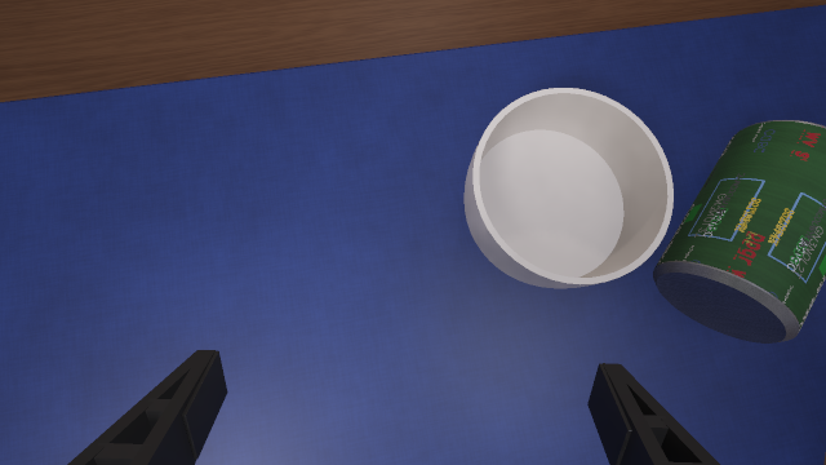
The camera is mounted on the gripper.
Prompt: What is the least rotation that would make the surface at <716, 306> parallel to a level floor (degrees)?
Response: 90

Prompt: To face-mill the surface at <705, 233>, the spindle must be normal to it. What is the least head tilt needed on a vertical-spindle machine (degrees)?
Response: 63

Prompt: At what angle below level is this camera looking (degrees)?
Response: 77

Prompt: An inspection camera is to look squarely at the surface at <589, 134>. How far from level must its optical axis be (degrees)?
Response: 8

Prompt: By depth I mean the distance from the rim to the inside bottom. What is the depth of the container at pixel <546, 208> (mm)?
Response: 44

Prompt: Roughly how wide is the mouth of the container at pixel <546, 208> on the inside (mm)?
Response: 107

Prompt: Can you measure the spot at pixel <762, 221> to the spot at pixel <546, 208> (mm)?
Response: 113

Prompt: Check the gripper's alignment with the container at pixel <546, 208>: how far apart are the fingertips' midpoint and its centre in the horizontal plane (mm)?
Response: 139

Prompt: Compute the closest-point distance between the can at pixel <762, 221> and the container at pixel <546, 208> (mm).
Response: 11

